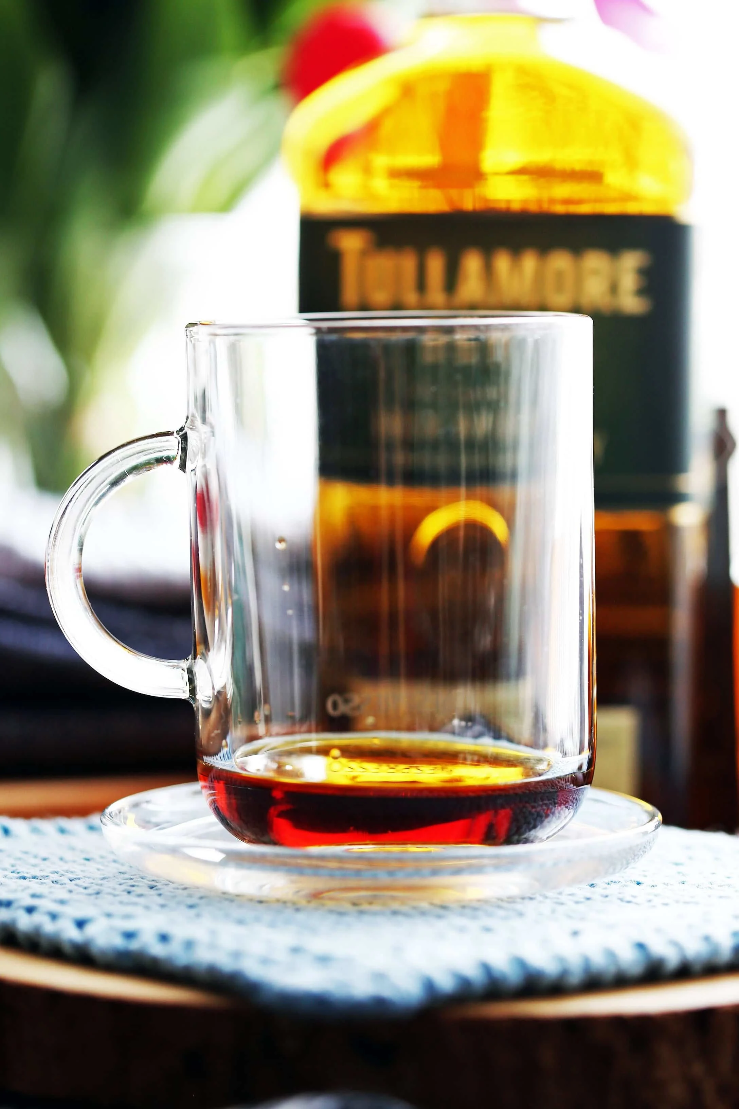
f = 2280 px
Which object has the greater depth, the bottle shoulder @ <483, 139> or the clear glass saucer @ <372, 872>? The bottle shoulder.
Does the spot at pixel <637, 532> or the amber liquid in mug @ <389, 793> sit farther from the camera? The spot at pixel <637, 532>.
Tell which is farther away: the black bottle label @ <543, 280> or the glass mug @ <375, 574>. The black bottle label.
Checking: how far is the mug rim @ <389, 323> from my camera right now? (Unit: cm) ~37.5 cm.
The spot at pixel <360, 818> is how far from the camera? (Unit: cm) ~37.0 cm.
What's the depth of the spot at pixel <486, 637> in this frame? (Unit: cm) ~37.9 cm.
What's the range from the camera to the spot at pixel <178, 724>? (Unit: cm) ~56.3 cm.
